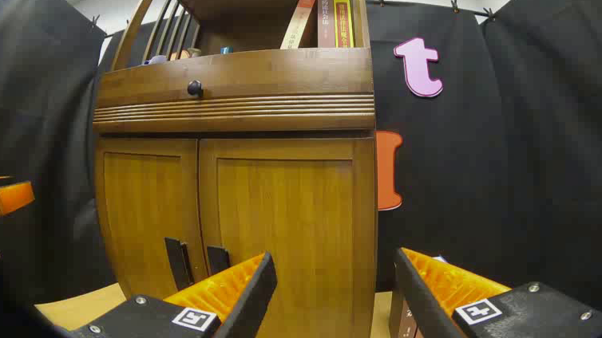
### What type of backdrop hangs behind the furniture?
A dark, black curtain.

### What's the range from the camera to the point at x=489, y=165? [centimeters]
~80.2 centimeters

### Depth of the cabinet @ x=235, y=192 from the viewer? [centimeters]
~40.2 centimeters

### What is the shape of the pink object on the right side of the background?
The pink object is shaped like a lowercase letter "t".

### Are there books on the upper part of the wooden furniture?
Yes, there are.

